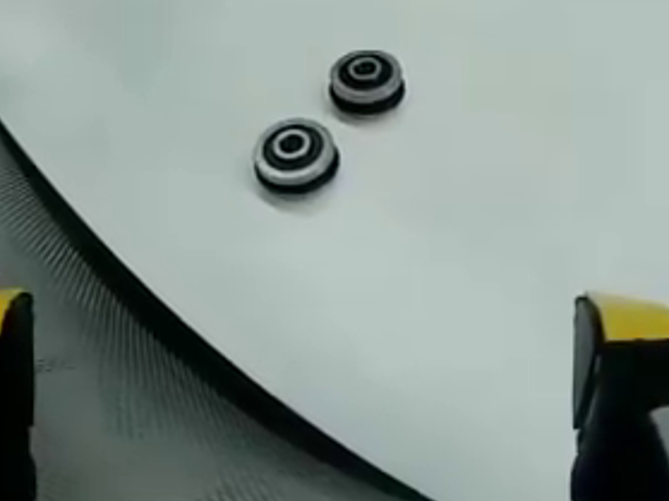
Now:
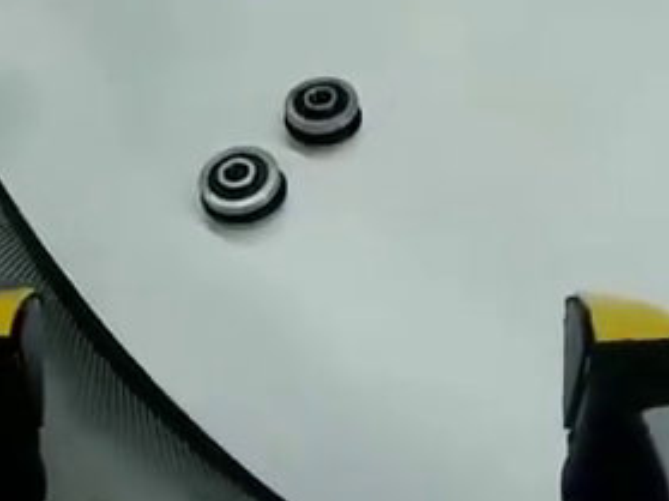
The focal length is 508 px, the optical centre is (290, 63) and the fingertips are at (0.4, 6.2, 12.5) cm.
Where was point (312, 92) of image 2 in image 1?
[357, 63]
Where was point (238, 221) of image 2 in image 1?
[294, 192]
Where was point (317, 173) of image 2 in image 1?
[365, 144]
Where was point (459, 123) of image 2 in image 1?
[494, 93]
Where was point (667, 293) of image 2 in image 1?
out of view
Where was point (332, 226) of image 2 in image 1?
[379, 200]
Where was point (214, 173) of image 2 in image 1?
[269, 144]
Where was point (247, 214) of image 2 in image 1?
[302, 185]
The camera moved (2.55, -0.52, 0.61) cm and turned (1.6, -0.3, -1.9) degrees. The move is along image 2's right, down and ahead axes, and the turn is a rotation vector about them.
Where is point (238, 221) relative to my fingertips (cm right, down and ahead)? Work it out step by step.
Same point in image 1: (294, 192)
Lens distortion: small
With the camera's turn undone = (294, 192) rotated by (-1.6, 0.3, 1.9) degrees = (292, 207)
Shift in x = 292 - 238 = 54 px
Pixels from centre = 292 - 290 = 2 px
Depth = (focal length * move right - pixels from centre * move ahead) / shift = (508 * 2.55 - 2 * 0.61) / 54 = (1295.4 - 1.22) / 54 = 1294.18 / 54 = 24.0 cm
Right of the camera ≈ -2.5 cm
Down from the camera ≈ 7.8 cm
Offset = (right, down, depth) - fingertips = (-2.5, 7.8, 24.0) - (0.4, 6.2, 12.5) = (-2.9, 1.6, 11.5) cm
Between the fingers? no
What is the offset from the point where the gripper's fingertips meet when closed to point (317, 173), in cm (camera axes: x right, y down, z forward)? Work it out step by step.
Same point in image 1: (365, 144)
Lens distortion: small
With the camera's turn undone = (365, 144) rotated by (-1.6, 0.3, 1.9) degrees = (365, 161)
Shift in x = 365 - 317 = 48 px
Pixels from centre = 365 - 290 = 75 px
Depth = (focal length * move right - pixels from centre * move ahead) / shift = (508 * 2.55 - 75 * 0.61) / 48 = (1295.4 - 45.75) / 48 = 1249.65 / 48 = 26.0 cm
Right of the camera = (x - centre x) * depth / focal length = (317 - 290) * 26.0 / 508 = 1.4 cm
Down from the camera = (y - centre y) * depth / focal length = (173 - 63) * 26.0 / 508 = 5.6 cm
Offset = (right, down, depth) - fingertips = (1.4, 5.6, 26.0) - (0.4, 6.2, 12.5) = (1.0, -0.6, 13.5) cm
Between the fingers? no
